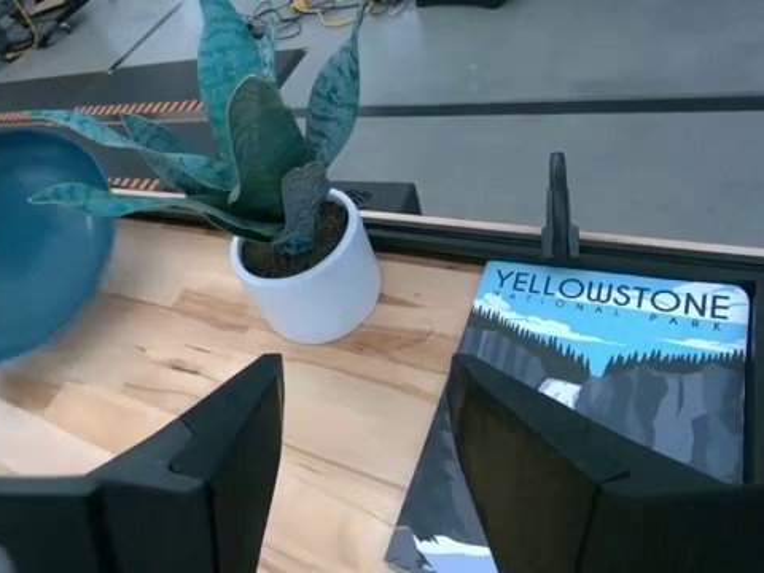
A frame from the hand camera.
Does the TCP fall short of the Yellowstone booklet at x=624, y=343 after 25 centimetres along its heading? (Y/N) N.
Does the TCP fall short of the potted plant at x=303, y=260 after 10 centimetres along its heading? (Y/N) Y.
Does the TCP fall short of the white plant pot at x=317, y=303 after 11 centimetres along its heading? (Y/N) Y.
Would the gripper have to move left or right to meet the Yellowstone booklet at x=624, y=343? Right.
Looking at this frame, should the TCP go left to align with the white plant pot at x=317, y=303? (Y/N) Y.
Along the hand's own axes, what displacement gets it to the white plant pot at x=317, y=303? 1.1 centimetres left, 7.9 centimetres down, 24.3 centimetres forward.
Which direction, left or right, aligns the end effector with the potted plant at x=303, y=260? Left.
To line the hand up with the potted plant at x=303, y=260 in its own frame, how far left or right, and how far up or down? 2.1 centimetres left, 4.9 centimetres down.
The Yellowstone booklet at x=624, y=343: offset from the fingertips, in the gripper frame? 18.0 centimetres right, 8.6 centimetres down, 19.4 centimetres forward.
